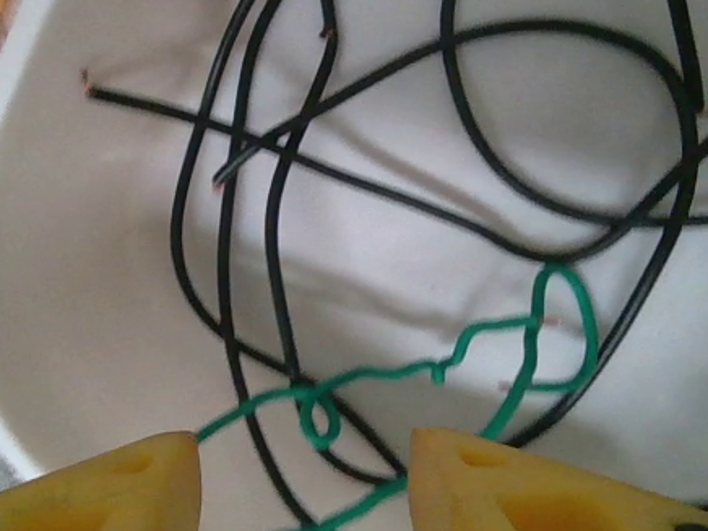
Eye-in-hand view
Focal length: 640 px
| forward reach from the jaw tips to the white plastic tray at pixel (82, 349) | 5 centimeters. |
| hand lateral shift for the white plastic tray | 5 centimeters to the left. |
